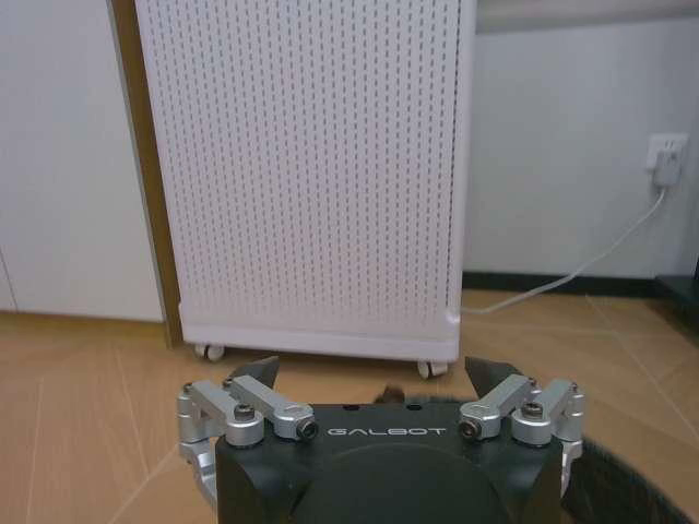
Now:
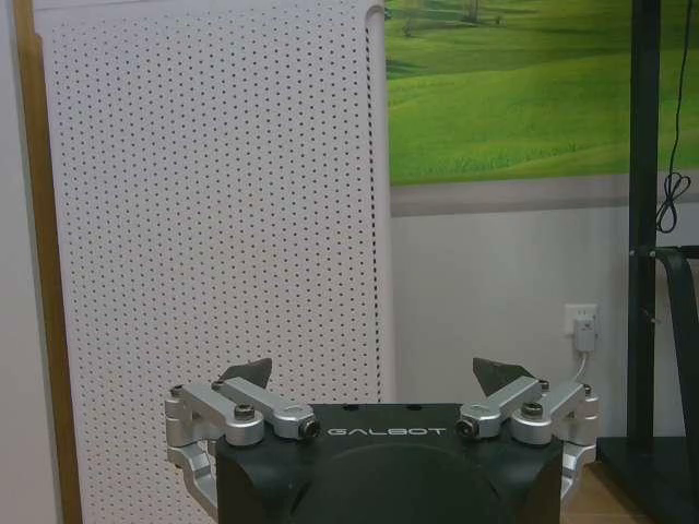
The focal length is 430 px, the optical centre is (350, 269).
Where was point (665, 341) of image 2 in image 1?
out of view
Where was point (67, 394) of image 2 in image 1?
[156, 183]
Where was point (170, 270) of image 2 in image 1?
[249, 43]
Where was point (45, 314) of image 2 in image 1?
[132, 101]
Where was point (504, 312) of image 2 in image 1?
[580, 143]
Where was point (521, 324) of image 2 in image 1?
[598, 156]
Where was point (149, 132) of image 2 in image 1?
out of view
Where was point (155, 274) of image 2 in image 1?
[234, 48]
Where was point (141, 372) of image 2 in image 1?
[224, 152]
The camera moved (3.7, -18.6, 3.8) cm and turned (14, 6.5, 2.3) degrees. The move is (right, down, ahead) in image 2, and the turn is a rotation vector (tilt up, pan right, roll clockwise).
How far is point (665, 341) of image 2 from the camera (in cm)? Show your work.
Match in image 1: out of view, so can't triangulate
Estimated depth ~ 114.8 cm
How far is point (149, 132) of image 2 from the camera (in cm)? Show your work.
Match in image 1: out of view, so can't triangulate
Estimated depth ~ 68.3 cm
